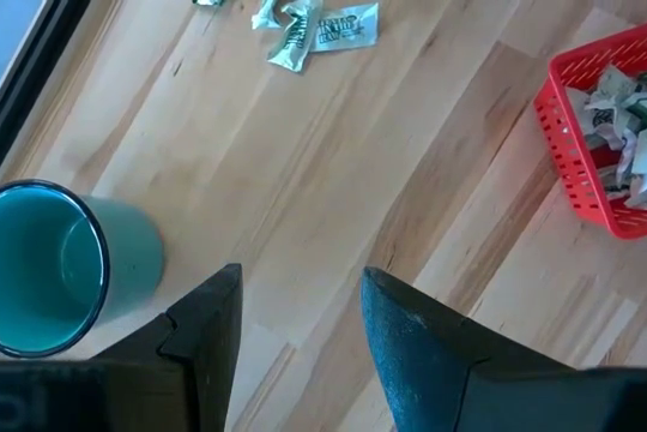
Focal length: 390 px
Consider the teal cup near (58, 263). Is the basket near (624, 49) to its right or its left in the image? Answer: right
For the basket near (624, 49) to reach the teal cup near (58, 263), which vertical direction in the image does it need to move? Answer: down
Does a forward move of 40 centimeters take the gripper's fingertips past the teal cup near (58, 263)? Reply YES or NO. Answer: YES
